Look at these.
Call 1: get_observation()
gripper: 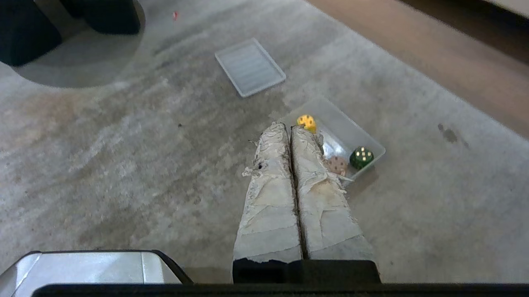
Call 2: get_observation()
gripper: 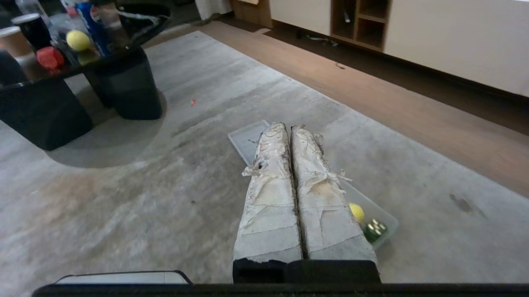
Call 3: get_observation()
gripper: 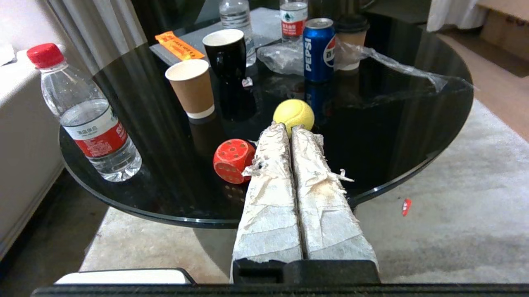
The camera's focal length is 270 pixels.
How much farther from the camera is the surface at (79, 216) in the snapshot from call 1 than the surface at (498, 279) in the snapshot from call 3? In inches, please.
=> 4.3
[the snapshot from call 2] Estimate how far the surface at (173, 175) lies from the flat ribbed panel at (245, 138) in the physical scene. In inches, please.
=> 13.1
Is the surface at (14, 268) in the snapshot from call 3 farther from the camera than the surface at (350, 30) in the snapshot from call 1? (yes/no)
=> no
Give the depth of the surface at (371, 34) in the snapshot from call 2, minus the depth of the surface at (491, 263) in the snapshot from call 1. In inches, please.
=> 31.3
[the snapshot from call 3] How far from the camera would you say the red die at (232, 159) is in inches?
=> 14.3
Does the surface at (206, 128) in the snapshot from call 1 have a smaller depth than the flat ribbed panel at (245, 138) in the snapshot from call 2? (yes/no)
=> yes
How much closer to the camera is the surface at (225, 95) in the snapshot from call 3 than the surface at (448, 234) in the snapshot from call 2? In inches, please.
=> 6.1
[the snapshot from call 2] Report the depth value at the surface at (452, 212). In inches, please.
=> 31.0
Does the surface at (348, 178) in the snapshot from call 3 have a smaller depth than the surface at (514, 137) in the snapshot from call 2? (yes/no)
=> yes
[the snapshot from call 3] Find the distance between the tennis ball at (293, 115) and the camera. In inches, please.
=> 16.2
